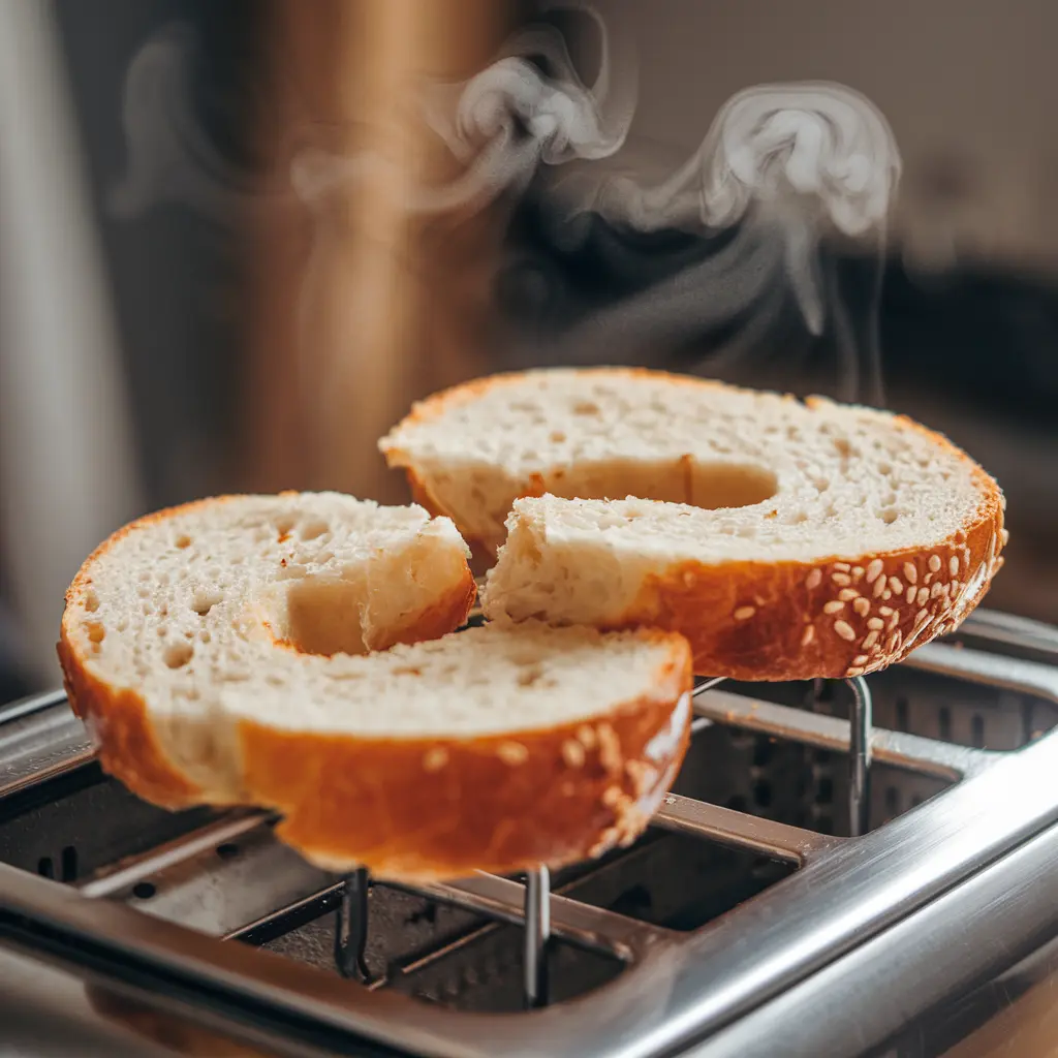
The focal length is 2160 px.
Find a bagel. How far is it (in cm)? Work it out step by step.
Position in the image: (350, 722)
Endpoints: (67, 609), (672, 774)
Size in pixels = sqrt((672 - 67)^2 + (774 - 609)^2) = 627 px
Physical size: about 9.5 cm
Depth = focal length * physical size / size in pixels = 2160 * 9.5 / 627 = 32.7 cm
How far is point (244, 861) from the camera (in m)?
0.370
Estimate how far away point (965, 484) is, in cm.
40.5
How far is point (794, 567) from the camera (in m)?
0.355
